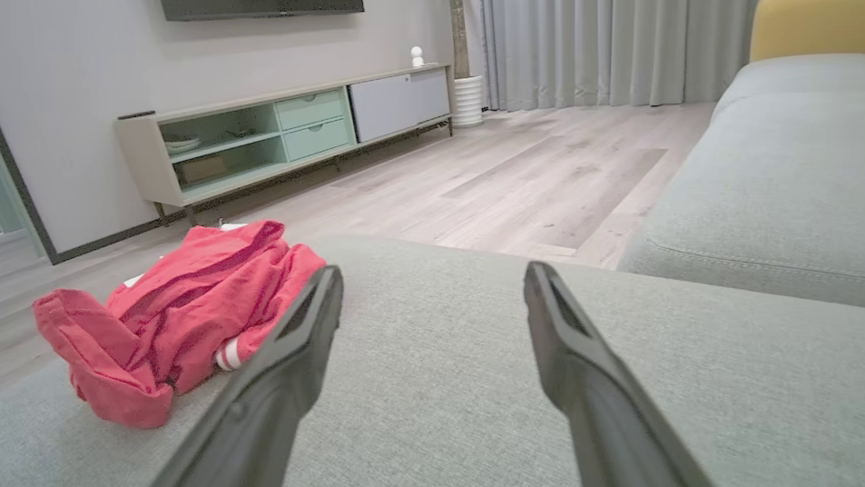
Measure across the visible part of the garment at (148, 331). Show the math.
Actual size ≈ 18.3 cm
Edge pixels: (71, 379), (287, 246)
Apparent size = √((287 - 71)² + (379 - 246)²) = 254 px
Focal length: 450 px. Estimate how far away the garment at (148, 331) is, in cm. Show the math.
Depth = focal length · actual size / apparent size = 450 · 18.3 / 254 = 32.4 cm
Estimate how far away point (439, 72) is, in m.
2.926
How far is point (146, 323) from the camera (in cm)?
33.1
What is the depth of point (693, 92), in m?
3.081
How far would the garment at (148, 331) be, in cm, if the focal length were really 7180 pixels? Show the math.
Depth = focal length · actual size / apparent size = 7180 · 18.3 / 254 = 517.3 cm
